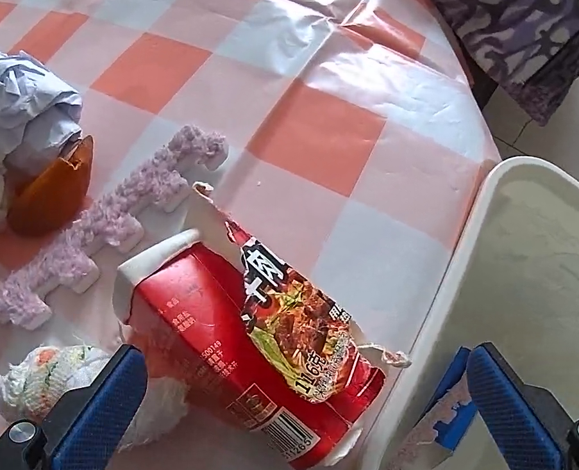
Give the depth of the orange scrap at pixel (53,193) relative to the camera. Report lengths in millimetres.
It's about 156 mm away.
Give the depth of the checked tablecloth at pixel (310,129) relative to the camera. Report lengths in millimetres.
It's about 194 mm away.
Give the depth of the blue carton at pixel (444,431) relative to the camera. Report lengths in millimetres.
It's about 332 mm away.
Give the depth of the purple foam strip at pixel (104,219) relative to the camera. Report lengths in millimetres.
It's about 164 mm away.
